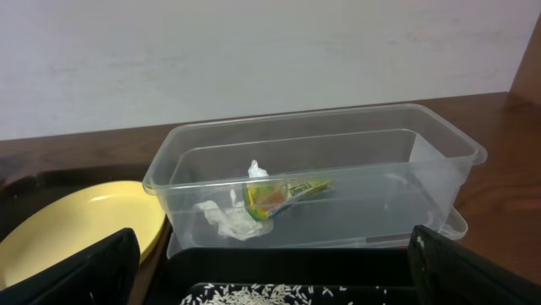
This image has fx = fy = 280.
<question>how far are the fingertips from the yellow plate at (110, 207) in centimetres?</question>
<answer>About 36.4 centimetres.</answer>
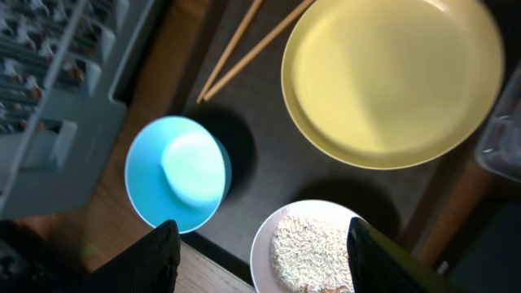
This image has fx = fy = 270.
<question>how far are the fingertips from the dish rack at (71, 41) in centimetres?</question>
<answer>About 28.1 centimetres.</answer>
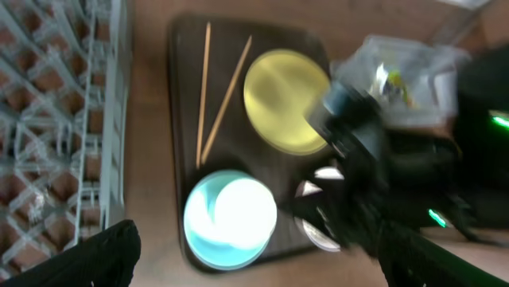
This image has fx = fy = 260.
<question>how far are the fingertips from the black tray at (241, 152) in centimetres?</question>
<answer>About 32.1 centimetres.</answer>
